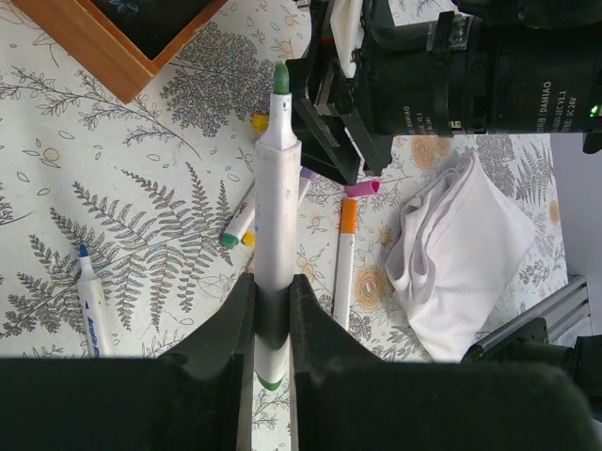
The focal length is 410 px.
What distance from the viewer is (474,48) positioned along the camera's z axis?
0.185m

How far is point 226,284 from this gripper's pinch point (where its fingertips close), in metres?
0.142

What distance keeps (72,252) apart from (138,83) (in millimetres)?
102

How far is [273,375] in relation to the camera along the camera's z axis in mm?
127

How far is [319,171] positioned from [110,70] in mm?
143

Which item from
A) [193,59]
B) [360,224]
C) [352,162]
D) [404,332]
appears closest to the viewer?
[352,162]

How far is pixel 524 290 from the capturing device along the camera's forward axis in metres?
0.588

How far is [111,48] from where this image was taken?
0.672 ft

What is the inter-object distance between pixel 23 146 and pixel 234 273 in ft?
0.492

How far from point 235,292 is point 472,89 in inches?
5.76

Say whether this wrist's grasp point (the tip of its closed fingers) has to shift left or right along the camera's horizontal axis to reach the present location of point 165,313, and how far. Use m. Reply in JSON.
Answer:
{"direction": "left", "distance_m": 0.076}

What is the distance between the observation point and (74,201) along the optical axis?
0.223 meters

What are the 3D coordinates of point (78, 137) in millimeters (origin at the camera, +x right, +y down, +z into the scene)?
(-129, -51, 227)

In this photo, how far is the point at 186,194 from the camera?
0.268m

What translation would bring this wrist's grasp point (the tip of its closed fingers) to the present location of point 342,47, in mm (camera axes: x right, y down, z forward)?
(29, -102, 37)

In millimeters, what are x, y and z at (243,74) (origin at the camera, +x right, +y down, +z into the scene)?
(-44, -114, 304)

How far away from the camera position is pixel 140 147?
25.0cm

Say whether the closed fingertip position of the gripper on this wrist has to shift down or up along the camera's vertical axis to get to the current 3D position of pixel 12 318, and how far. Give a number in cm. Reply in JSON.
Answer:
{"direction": "down", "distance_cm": 2.8}

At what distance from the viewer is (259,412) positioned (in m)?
0.293

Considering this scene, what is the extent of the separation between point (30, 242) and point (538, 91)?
0.258m

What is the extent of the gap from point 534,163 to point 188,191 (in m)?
0.579

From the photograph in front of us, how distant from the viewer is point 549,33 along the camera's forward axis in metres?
0.172

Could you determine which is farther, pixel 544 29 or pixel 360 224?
pixel 360 224

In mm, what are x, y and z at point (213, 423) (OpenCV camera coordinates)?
(-11, 25, 49)

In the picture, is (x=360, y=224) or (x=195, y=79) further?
(x=360, y=224)

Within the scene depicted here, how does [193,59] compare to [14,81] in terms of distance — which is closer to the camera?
[14,81]

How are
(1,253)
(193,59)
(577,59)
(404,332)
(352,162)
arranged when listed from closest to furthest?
(577,59), (1,253), (352,162), (193,59), (404,332)
